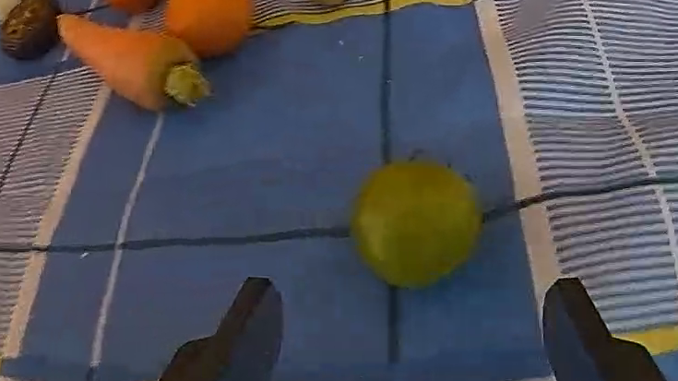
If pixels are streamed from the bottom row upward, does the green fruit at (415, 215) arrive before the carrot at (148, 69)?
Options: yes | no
yes

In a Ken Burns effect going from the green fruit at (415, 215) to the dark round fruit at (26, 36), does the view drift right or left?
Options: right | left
left

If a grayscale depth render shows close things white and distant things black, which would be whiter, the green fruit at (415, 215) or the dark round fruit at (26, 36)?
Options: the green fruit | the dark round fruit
the green fruit

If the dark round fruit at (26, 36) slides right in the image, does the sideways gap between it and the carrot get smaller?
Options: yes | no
yes

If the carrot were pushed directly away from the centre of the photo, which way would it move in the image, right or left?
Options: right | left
left

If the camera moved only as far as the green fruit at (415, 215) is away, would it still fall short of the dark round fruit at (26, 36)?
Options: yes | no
yes

